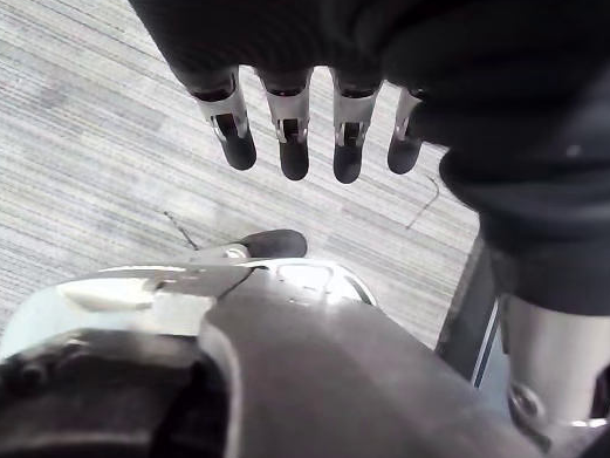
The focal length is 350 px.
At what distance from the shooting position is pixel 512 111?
0.05 metres

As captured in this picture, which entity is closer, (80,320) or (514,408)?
(514,408)

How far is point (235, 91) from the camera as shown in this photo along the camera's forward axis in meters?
0.14

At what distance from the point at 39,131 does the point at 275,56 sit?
0.60 metres

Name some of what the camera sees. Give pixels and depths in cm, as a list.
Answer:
- wood-look floor [64,143]: 56.1 cm

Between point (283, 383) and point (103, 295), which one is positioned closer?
point (283, 383)

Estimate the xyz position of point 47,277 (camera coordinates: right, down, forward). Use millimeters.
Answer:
(-367, 71, 540)

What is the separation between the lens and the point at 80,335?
0.10 meters

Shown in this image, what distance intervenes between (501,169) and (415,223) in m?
0.59

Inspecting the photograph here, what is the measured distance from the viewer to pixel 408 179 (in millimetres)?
632

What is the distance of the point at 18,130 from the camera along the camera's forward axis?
0.55m

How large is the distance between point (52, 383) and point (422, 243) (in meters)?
0.60

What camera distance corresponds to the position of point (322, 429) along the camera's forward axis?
0.214 ft

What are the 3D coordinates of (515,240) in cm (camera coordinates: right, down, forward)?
(4.0, 0.2, 6.5)

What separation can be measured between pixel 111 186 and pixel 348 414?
582 mm

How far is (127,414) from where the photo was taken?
7.3 cm

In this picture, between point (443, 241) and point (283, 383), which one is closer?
point (283, 383)

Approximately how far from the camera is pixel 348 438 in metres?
0.06
